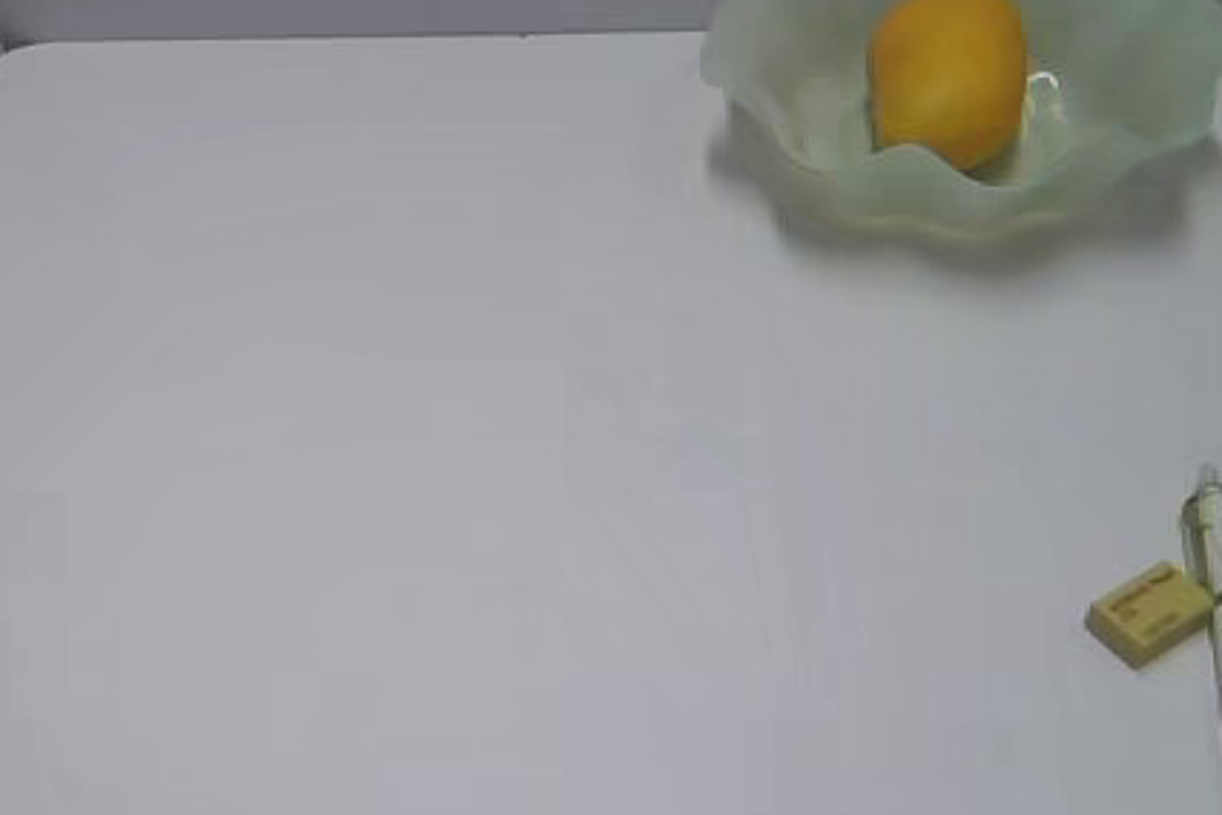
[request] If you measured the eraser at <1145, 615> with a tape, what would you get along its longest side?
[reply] 1.3 in
